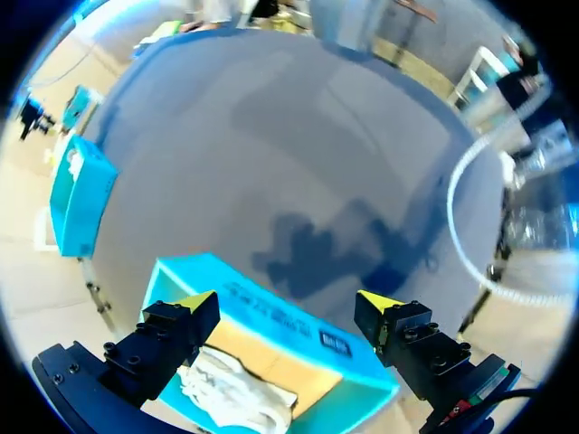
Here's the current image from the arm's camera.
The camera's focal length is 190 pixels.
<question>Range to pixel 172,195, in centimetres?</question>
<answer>Close to 35.1 cm.</answer>
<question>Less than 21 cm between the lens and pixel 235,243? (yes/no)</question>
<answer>No</answer>
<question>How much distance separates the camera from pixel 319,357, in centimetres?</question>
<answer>About 18.1 cm.</answer>
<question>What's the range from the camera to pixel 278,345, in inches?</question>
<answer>6.9 in.</answer>
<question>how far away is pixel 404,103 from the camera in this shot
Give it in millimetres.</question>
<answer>Depth: 326 mm.</answer>
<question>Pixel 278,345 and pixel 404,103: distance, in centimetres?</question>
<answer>My estimate is 52.5 cm.</answer>
